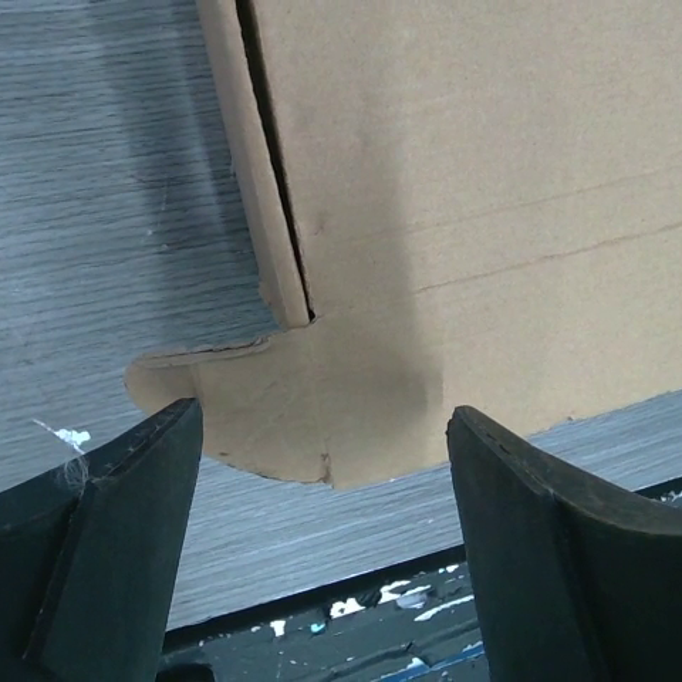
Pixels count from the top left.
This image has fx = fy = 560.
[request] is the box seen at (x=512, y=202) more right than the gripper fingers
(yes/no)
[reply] Yes
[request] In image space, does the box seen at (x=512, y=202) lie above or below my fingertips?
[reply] Above.
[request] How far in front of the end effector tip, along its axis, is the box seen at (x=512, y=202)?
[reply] Roughly 44 mm.
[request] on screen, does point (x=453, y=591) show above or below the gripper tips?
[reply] Below.
